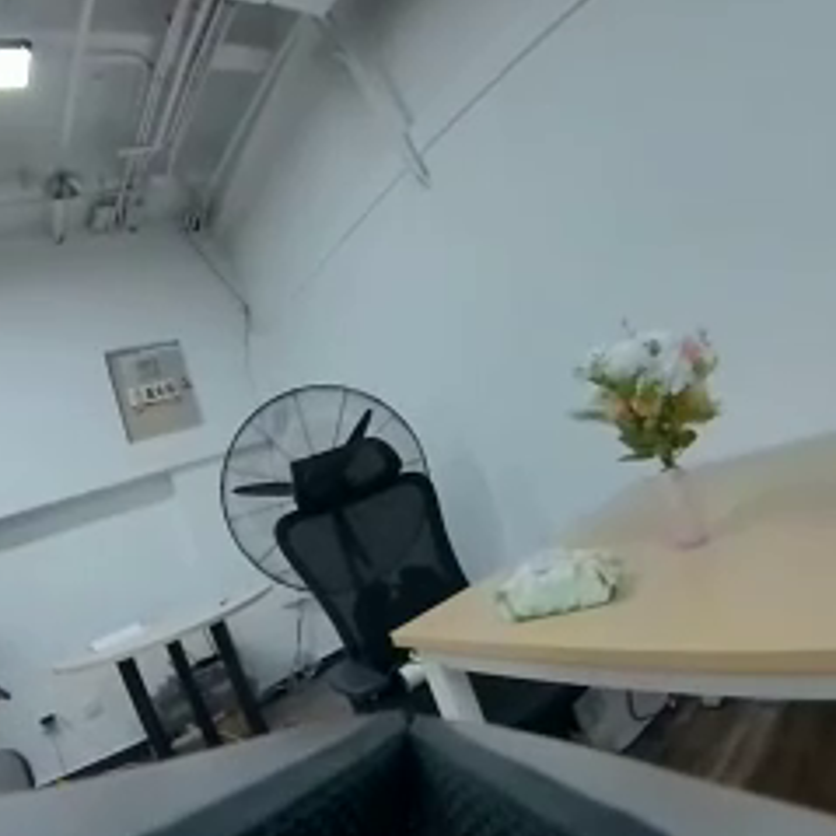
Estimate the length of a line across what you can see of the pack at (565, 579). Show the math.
Actual size ≈ 17.6 cm
Edge pixels: (496, 594), (620, 569)
Size in the image = sqrt((620 - 496)^2 + (594 - 569)^2) = 126 px
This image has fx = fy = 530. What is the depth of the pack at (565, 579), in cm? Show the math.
Distance = focal length * actual size / size in the image = 530 * 17.6 / 126 = 74.0 cm
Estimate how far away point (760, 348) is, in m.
1.193
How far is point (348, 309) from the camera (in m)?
2.428
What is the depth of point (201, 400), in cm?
298.5
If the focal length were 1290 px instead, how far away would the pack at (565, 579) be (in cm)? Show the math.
Distance = focal length * actual size / size in the image = 1290 * 17.6 / 126 = 180.2 cm
